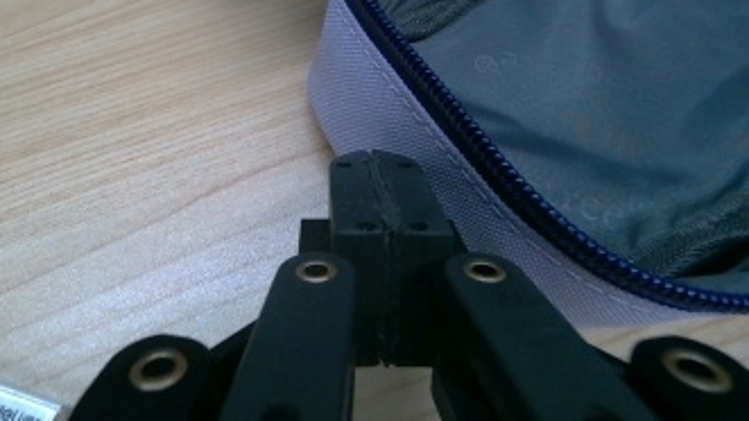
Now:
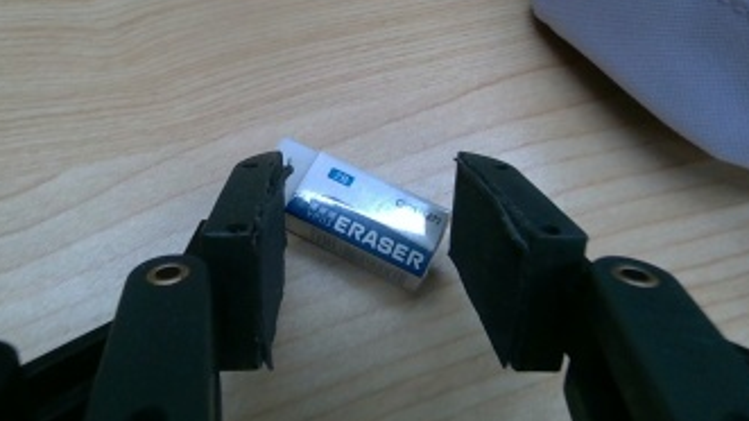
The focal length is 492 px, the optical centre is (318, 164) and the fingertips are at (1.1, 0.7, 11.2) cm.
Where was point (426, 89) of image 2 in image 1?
[148, 201]
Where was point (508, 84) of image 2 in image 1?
[245, 185]
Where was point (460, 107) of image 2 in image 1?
[180, 221]
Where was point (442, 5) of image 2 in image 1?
[195, 89]
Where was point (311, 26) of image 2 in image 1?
[36, 133]
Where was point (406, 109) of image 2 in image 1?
[116, 231]
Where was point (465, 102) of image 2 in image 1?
[187, 215]
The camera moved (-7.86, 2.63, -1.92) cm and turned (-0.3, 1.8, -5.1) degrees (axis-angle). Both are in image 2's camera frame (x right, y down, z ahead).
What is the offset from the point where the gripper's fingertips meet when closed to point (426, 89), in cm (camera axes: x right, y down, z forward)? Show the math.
Match in image 1: (148, 201)
Lens distortion: small
Corrected for the turn = (148, 201) rotated by (0.3, -1.8, 5.1) degrees = (128, 183)
Disparity in x = 128 - 426 = -298 px
Pixels from centre = 128 - 318 = -190 px
Depth = (focal length × move right - pixels from centre × move ahead) / disparity = (492 × (-7.86) - (-190) × (-1.92)) / (-298) = (-3867.12 - 364.8) / (-298) = -4231.92 / (-298) = 14.2 cm
Right of the camera = (x - centre x) × depth / focal length = (426 - 318) × 14.2 / 492 = 3.1 cm
Down from the camera = (y - centre y) × depth / focal length = (89 - 164) × 14.2 / 492 = -2.2 cm
Offset = (right, down, depth) - fingertips = (3.1, -2.2, 14.2) - (1.1, 0.7, 11.2) = (2.0, -2.9, 3.0) cm
Would closing now pinch that exact spot? no
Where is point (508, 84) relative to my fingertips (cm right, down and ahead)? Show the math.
Match in image 1: (245, 185)
Lens distortion: small
Corrected for the turn = (245, 185) rotated by (0.3, -1.8, 5.1) degrees = (228, 175)
Disparity in x = 228 - 508 = -280 px
Pixels from centre = 228 - 318 = -90 px
Depth = (focal length × move right - pixels from centre × move ahead) / disparity = (492 × (-7.86) - (-90) × (-1.92)) / (-280) = (-3867.12 - 172.8) / (-280) = -4039.92 / (-280) = 14.4 cm
Right of the camera = (x - centre x) × depth / focal length = (508 - 318) × 14.4 / 492 = 5.6 cm
Down from the camera = (y - centre y) × depth / focal length = (84 - 164) × 14.4 / 492 = -2.3 cm
Offset = (right, down, depth) - fingertips = (5.6, -2.3, 14.4) - (1.1, 0.7, 11.2) = (4.5, -3.0, 3.2) cm
Would closing now pinch that exact spot? no
